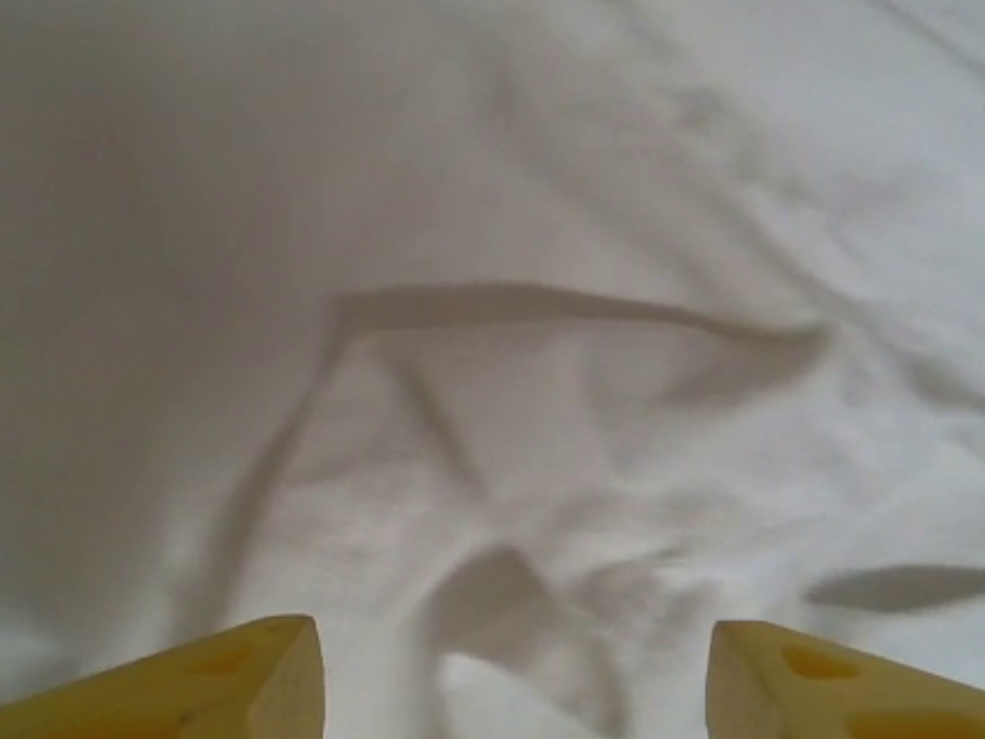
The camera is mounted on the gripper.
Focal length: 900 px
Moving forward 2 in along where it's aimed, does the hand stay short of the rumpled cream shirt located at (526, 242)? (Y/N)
Y.

